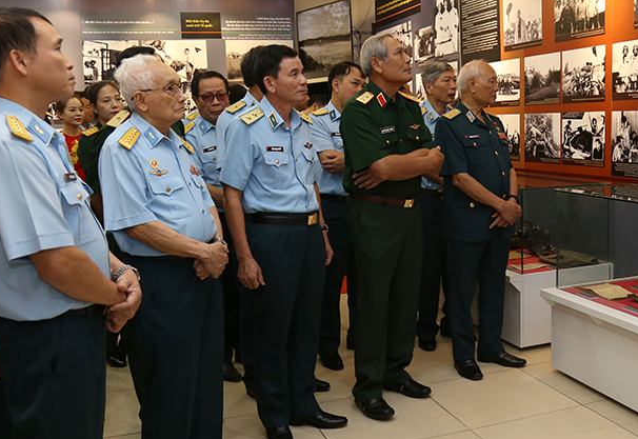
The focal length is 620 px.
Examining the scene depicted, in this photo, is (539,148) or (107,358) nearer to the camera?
(107,358)

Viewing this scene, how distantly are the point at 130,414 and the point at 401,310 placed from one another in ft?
5.15

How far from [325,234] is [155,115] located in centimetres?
139

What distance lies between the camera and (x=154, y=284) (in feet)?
7.25

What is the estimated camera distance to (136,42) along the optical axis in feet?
29.3

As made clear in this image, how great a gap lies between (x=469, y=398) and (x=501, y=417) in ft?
0.90

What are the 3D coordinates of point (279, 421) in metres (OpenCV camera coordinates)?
(-0.18, 0.94, 2.85)

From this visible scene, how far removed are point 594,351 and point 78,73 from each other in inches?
311

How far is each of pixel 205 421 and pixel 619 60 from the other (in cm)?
358

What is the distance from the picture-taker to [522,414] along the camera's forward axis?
3079 millimetres

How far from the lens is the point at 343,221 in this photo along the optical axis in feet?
13.2

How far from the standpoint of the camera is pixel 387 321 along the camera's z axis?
327cm

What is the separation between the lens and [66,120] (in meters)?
5.14

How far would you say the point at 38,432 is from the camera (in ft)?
5.26

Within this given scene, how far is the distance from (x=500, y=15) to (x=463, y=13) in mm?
771

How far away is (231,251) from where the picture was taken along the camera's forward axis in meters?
3.35

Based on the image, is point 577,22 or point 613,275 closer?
point 613,275

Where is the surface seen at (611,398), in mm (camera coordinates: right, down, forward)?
(1522, 933, 3197)

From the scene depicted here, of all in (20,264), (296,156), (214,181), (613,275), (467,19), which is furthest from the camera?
(467,19)

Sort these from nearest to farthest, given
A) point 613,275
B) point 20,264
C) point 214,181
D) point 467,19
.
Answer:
1. point 20,264
2. point 613,275
3. point 214,181
4. point 467,19

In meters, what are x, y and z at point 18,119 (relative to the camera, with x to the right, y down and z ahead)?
(-0.76, -0.25, 1.57)

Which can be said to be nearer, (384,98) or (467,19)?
(384,98)

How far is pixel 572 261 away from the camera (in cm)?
353
